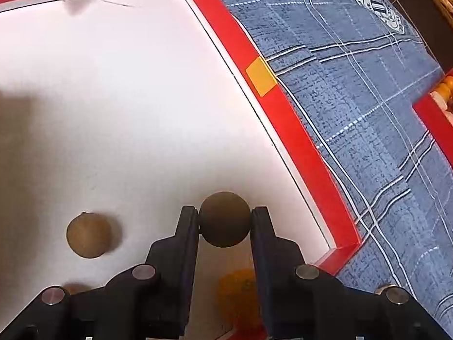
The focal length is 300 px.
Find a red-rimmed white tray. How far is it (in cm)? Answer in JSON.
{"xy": [135, 101], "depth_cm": 17.7}
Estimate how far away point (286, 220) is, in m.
0.19
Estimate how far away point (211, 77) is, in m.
0.21
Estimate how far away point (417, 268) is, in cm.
22.8
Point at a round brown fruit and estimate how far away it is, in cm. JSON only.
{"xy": [225, 213], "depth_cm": 11.0}
